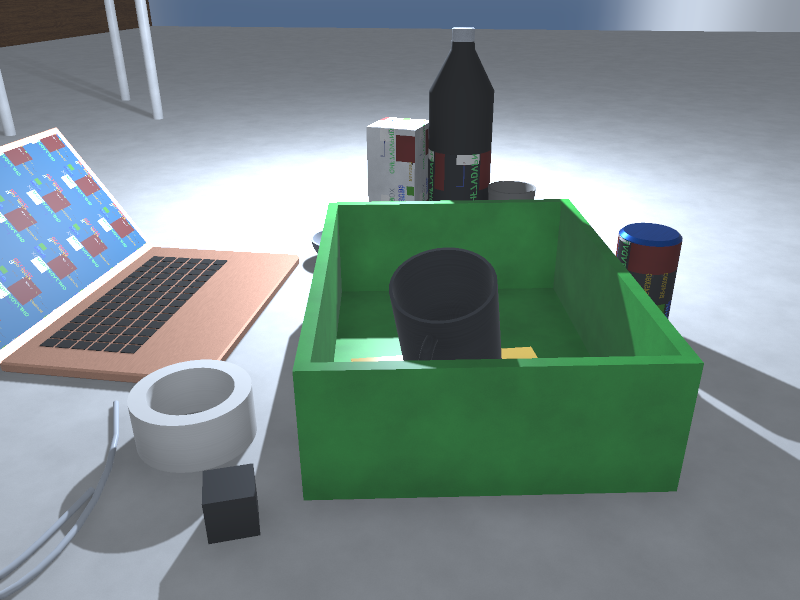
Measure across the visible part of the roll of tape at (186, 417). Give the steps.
Real span ≈ 10.1 cm
Edge pixels: (132, 428), (253, 404)
Span in pixels = √((253 - 132)² + (428 - 404)²) = 123 px
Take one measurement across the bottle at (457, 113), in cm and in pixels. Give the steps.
Real span ≈ 8.4 cm
Edge pixels: (429, 113), (492, 114)
Span in pixels = √((492 - 429)² + (114 - 113)²) = 63 px
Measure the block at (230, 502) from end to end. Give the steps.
Real span ≈ 5.3 cm
Edge pixels: (225, 467), (236, 539)
Span in pixels = √((236 - 225)² + (539 - 467)²) = 73 px
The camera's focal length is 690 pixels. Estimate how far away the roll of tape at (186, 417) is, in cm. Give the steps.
Depth = focal length · real span / span in pixels = 690 · 10.1 / 123 = 56.7 cm
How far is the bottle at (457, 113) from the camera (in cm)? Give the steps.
Depth = focal length · real span / span in pixels = 690 · 8.4 / 63 = 92.0 cm
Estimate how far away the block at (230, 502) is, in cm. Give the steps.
Depth = focal length · real span / span in pixels = 690 · 5.3 / 73 = 50.1 cm
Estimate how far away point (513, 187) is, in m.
0.977
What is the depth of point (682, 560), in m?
0.492
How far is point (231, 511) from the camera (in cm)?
50.1
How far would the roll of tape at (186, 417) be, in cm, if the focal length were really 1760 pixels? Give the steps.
Depth = focal length · real span / span in pixels = 1760 · 10.1 / 123 = 144.5 cm
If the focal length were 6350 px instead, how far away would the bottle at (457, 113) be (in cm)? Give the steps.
Depth = focal length · real span / span in pixels = 6350 · 8.4 / 63 = 846.7 cm
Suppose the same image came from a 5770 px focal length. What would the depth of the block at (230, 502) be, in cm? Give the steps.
Depth = focal length · real span / span in pixels = 5770 · 5.3 / 73 = 418.9 cm
